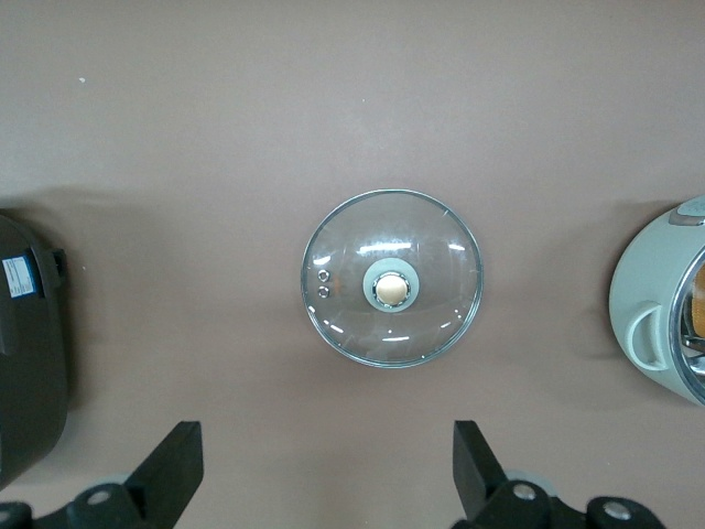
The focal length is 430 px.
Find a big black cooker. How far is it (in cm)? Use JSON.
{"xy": [29, 341], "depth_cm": 49.7}
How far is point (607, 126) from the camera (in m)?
0.53
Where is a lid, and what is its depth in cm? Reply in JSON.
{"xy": [391, 292], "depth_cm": 53.5}
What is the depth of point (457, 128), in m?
0.53
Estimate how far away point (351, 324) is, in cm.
57.8
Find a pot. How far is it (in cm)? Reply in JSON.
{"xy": [650, 320], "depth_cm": 45.5}
